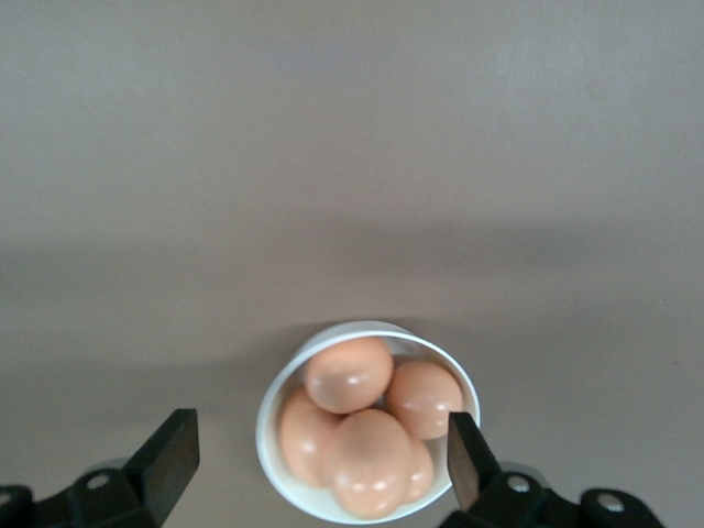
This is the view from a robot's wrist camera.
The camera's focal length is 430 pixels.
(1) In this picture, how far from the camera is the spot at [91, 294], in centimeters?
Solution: About 23.4 cm.
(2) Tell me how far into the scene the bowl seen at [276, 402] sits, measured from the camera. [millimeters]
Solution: About 234 mm.
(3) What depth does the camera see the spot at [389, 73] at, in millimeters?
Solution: About 223 mm.
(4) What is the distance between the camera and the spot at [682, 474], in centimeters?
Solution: About 30.7 cm.
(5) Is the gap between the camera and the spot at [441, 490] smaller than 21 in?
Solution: Yes.
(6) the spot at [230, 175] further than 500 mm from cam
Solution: No.
